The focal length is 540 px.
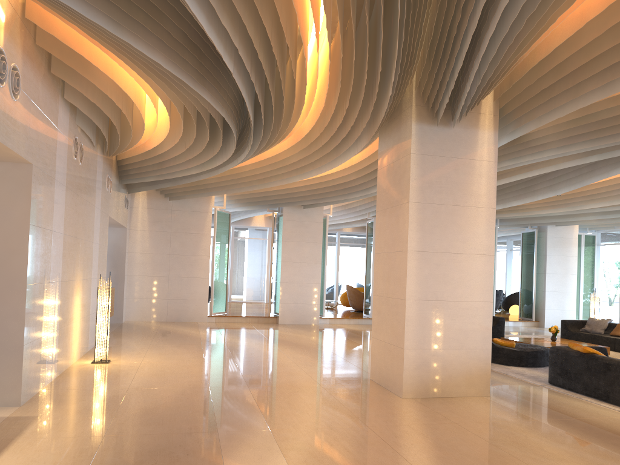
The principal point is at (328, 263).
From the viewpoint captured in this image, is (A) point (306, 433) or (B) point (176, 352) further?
(B) point (176, 352)

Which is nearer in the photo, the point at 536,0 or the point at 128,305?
the point at 536,0

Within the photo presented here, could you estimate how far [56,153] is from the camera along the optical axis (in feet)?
22.2

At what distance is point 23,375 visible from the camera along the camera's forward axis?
5.79 m

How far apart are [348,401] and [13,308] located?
12.7 feet

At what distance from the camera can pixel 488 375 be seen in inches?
280

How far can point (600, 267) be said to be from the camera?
1963 cm

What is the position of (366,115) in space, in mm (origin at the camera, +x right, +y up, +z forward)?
(507, 1998, 7272)

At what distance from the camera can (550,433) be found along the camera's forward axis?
5.48 m

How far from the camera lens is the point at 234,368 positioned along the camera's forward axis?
8.47 meters

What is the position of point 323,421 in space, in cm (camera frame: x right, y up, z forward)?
(-5, -165, 559)

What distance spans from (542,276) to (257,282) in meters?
11.7

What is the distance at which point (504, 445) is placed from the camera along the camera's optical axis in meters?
5.02

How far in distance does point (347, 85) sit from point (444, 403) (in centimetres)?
433

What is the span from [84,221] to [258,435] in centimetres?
547

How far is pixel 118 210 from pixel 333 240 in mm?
12823

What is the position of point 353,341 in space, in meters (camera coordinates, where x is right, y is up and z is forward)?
(0.57, -1.82, 12.48)

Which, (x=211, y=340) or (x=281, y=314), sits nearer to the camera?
(x=211, y=340)

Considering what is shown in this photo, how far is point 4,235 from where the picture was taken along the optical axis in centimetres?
571

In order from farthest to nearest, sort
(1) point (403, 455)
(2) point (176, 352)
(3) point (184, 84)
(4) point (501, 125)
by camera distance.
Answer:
(2) point (176, 352)
(4) point (501, 125)
(3) point (184, 84)
(1) point (403, 455)

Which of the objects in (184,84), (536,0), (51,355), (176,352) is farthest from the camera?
(176,352)

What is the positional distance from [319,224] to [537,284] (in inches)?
324

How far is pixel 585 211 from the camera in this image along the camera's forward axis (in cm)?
1473
